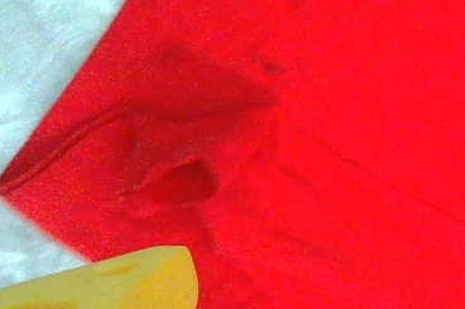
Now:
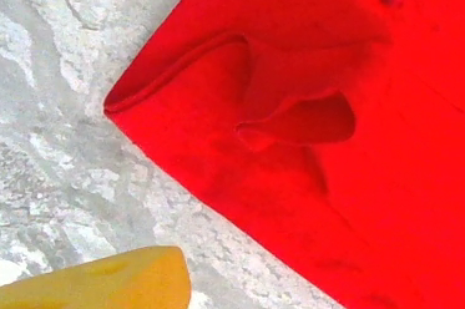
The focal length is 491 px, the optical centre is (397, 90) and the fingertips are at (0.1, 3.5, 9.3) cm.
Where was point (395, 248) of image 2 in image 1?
[296, 296]
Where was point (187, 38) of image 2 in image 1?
[75, 118]
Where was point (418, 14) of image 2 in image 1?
[301, 78]
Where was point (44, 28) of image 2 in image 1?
out of view
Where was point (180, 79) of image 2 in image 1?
[68, 156]
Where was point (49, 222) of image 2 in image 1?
out of view
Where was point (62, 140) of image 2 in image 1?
out of view
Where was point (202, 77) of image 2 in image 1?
[90, 153]
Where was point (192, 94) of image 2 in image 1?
[81, 169]
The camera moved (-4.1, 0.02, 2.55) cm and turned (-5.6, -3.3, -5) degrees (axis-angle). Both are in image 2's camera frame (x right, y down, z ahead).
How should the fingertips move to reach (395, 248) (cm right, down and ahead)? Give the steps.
In image 1: (296, 296)
Lens distortion: small
With the camera's turn undone = (296, 296) rotated by (5.6, 3.3, 5) degrees = (313, 232)
Shift in x = 313 − 395 = -82 px
Pixels from centre = 313 − 397 = -84 px
Depth = (focal length × move right − pixels from centre × move ahead) / shift = (491 × (-4.1) − (-84) × 2.55) / (-82) = (-2013.1 − (-214.2)) / (-82) = -1798.9 / (-82) = 21.9 cm
Right of the camera = (x − centre x) × depth / focal length = (395 − 397) × 21.9 / 491 = -0.1 cm
Down from the camera = (y − centre y) × depth / focal length = (248 − 90) × 21.9 / 491 = 7.0 cm
From the fingertips = (right, down, depth) − fingertips = (-0.1, 7.0, 21.9) − (0.1, 3.5, 9.3) = (-0.2, 3.5, 12.6) cm
Between the fingers? no
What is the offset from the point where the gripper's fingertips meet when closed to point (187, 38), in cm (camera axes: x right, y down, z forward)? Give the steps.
In image 1: (75, 118)
Lens distortion: small
With the camera's turn undone = (75, 118) rotated by (5.6, 3.3, 5) degrees = (114, 44)
Shift in x = 114 − 187 = -73 px
Pixels from centre = 114 − 397 = -283 px
Depth = (focal length × move right − pixels from centre × move ahead) / shift = (491 × (-4.1) − (-283) × 2.55) / (-73) = (-2013.1 − (-721.65)) / (-73) = -1291.45 / (-73) = 17.7 cm
Right of the camera = (x − centre x) × depth / focal length = (187 − 397) × 17.7 / 491 = -7.6 cm
Down from the camera = (y − centre y) × depth / focal length = (38 − 90) × 17.7 / 491 = -1.9 cm
From the fingertips = (right, down, depth) − fingertips = (-7.6, -1.9, 17.7) − (0.1, 3.5, 9.3) = (-7.7, -5.4, 8.4) cm
Between the fingers? no
